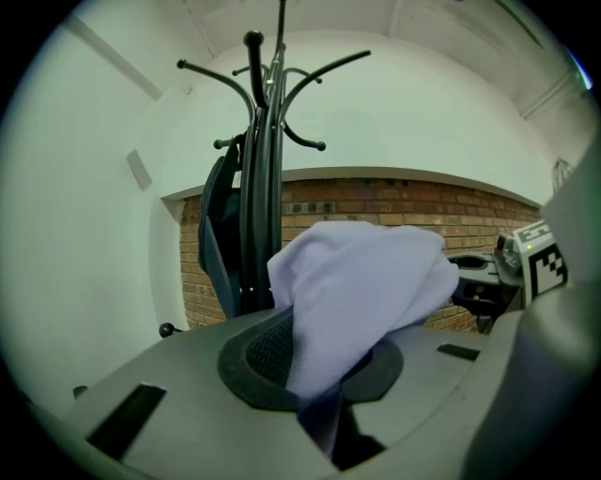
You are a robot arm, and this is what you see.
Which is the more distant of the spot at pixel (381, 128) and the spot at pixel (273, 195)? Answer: I'd go with the spot at pixel (381, 128).
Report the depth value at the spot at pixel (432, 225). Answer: About 0.513 m from the camera.
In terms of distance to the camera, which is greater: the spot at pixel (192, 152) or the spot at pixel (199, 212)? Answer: The spot at pixel (199, 212) lies farther out.
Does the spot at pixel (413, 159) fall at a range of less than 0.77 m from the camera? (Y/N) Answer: Y
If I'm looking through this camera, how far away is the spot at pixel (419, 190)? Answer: 0.529 m, roughly.
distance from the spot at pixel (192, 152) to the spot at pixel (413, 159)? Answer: About 0.970 m.
